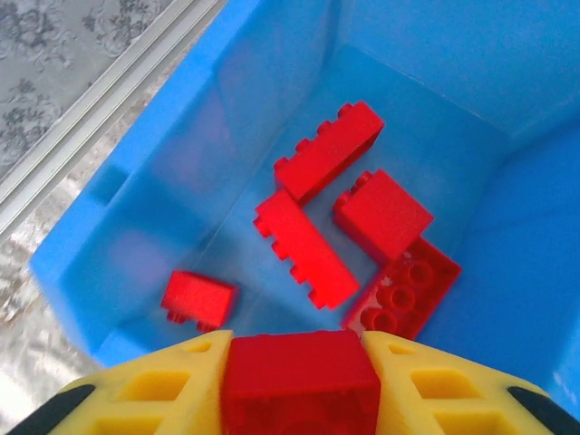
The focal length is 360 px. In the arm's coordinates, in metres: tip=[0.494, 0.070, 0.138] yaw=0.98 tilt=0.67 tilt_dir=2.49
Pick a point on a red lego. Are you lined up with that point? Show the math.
Red lego: pixel (294, 384)
Spot straight below the gripper: (299, 351)
Offset right in the image ≈ -0.001 m
Offset up in the image ≈ -0.003 m
Image right, in the arm's axes = (cos(yaw), sin(yaw)) = (cos(0.98), sin(0.98)) = (0.557, 0.830)
Image up, in the arm's axes = (-sin(yaw), cos(yaw)) = (-0.830, 0.557)
Move = offset right × image right + offset up × image up = -0.001 × (0.557, 0.830) + (-0.003) × (-0.830, 0.557) = (0.002, -0.003) m
Target = tip + move = (0.494, 0.070) + (0.002, -0.003) = (0.496, 0.067) m
Distance to move = √(0.002² + (-0.003)²) = 0.004 m
Lined up (within 0.02 m)? 0.004 < 0.02, so yes
